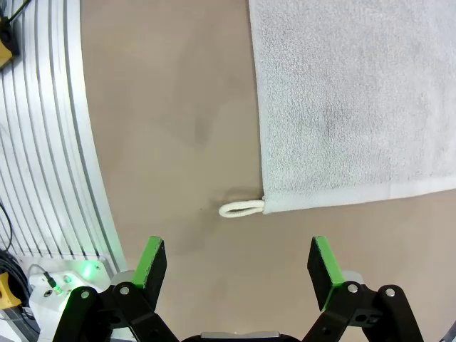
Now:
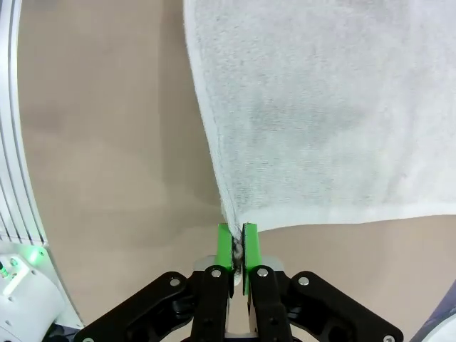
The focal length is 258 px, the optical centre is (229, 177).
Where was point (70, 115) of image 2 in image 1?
[150, 119]
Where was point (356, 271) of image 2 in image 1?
[410, 244]
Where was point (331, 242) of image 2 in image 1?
[389, 217]
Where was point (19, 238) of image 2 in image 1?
[72, 254]
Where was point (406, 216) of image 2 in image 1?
[448, 187]
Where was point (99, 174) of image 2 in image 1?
[181, 173]
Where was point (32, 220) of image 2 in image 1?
[87, 235]
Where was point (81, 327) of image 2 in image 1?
hidden
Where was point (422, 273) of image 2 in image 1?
out of view
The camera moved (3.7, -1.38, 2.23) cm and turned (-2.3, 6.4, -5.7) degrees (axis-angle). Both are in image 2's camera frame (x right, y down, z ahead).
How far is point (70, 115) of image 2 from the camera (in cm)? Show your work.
Match in image 1: (150, 119)
Lens distortion: too large to triangulate
Estimated depth: about 15.5 cm
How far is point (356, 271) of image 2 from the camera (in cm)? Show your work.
Match in image 1: (410, 244)
Lens distortion: too large to triangulate
Estimated depth: about 24.1 cm
